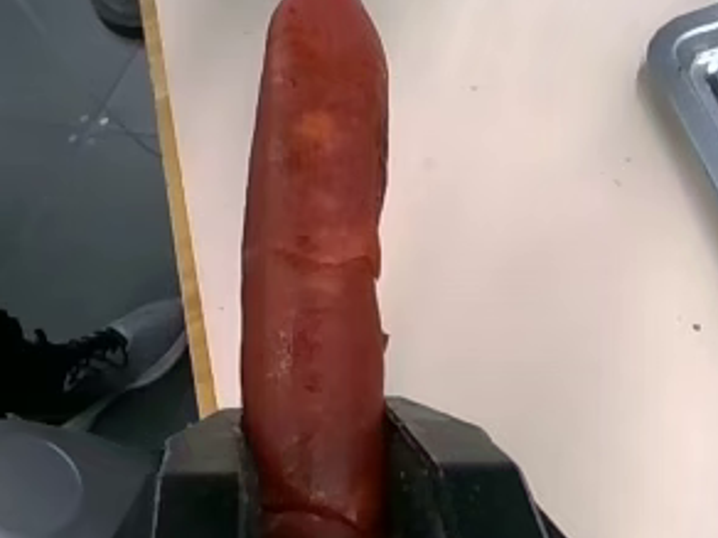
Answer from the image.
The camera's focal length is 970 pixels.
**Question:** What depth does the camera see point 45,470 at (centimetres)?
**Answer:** About 43.1 centimetres.

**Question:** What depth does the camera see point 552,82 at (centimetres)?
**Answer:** About 33.1 centimetres.

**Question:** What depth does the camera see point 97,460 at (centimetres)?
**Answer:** About 46.0 centimetres.

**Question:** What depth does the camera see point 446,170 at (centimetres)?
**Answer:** About 32.4 centimetres.

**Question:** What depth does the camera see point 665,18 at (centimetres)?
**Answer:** About 33.2 centimetres.

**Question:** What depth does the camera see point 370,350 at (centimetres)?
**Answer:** About 9.1 centimetres.

